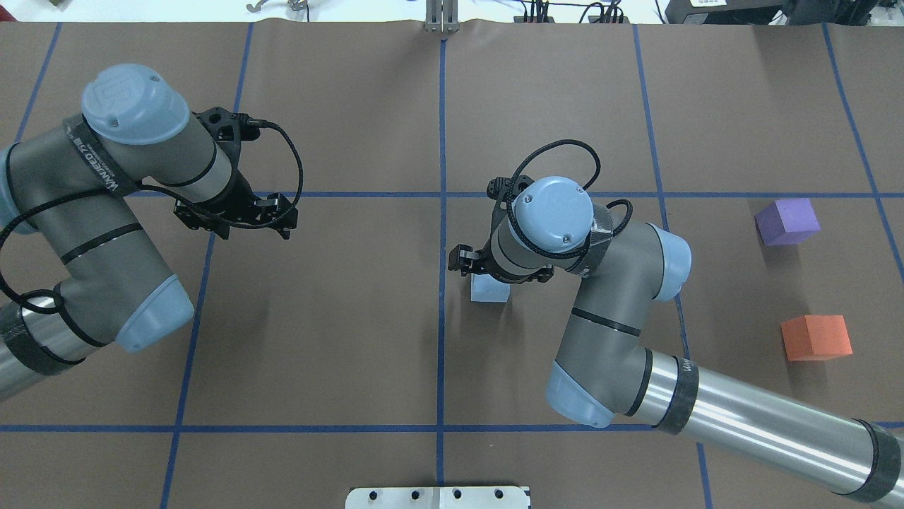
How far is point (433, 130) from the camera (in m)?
0.946
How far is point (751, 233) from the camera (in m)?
0.880
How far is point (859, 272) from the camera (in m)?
0.857
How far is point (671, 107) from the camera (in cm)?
97.3
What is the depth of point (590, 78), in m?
0.991
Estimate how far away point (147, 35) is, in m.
1.023
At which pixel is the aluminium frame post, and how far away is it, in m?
(441, 16), 0.991 m
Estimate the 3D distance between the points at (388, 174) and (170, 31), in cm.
57.6
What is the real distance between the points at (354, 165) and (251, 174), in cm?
18.9
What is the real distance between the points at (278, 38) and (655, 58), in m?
0.775
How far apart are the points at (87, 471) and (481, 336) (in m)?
0.619
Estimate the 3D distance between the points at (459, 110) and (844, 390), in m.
0.811
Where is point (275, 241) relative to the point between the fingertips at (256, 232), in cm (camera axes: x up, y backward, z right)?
-1.1, -11.9, -1.4
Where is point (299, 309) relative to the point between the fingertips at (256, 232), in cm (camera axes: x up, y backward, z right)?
-12.5, -8.0, 4.0
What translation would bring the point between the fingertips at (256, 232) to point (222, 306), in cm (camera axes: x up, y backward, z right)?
-12.0, -8.2, -8.9
